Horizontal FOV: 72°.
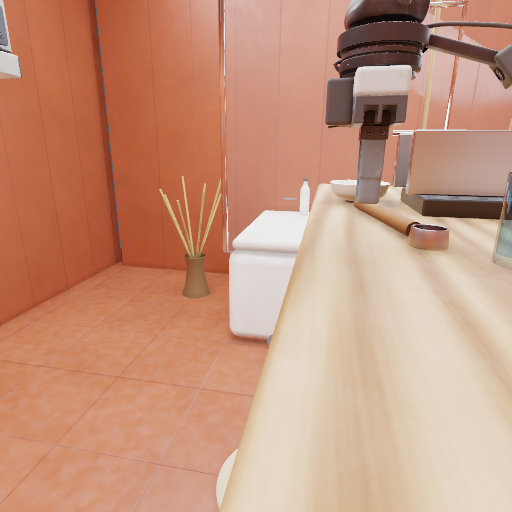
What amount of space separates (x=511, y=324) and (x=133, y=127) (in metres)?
2.633

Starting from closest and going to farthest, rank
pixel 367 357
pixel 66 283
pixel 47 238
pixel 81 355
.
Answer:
pixel 367 357
pixel 81 355
pixel 47 238
pixel 66 283

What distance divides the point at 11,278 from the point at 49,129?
88.1 cm

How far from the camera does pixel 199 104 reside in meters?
2.316

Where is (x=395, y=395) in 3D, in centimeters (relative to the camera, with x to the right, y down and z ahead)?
(5.1, 5.1, 13.0)

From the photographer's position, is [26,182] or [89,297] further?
[89,297]

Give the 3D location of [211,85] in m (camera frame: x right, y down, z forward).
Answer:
(-0.286, -1.096, 2.268)

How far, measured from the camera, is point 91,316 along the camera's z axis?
193.5 centimetres

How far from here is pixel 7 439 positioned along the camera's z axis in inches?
43.91

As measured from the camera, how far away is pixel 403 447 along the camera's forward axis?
0.107 m

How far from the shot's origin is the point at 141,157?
98.23 inches

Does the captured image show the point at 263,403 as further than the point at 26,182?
No

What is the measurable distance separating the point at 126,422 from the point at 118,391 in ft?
0.590

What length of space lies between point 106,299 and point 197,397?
112.1cm

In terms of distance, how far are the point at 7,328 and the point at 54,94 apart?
4.432ft

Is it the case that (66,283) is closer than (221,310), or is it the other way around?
(221,310)

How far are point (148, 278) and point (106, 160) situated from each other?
93.4 cm

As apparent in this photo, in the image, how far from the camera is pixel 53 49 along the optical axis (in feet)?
6.713

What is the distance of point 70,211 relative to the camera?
227.1cm

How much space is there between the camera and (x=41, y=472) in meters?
1.004

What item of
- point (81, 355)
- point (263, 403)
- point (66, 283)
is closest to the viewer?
point (263, 403)

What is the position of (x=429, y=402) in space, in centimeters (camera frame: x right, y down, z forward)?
(6.2, 5.2, 12.6)

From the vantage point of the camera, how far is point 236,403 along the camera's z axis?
1.285 m
